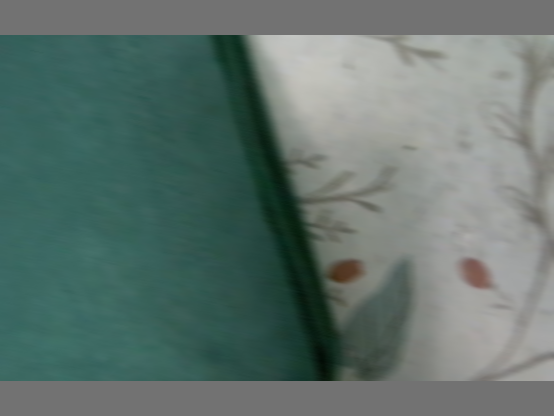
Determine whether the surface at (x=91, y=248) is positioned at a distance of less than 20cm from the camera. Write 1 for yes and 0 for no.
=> 1
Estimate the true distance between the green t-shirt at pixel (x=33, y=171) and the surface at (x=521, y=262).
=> 11.7cm
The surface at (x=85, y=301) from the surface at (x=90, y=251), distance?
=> 1.3cm
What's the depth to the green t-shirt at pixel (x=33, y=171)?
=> 9.2cm
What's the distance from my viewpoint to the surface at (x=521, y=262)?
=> 8.1cm
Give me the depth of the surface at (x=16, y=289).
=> 10.0cm
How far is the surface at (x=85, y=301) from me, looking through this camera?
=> 9.8cm
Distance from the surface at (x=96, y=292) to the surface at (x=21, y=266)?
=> 2.0cm
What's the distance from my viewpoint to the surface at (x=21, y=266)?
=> 9.9cm
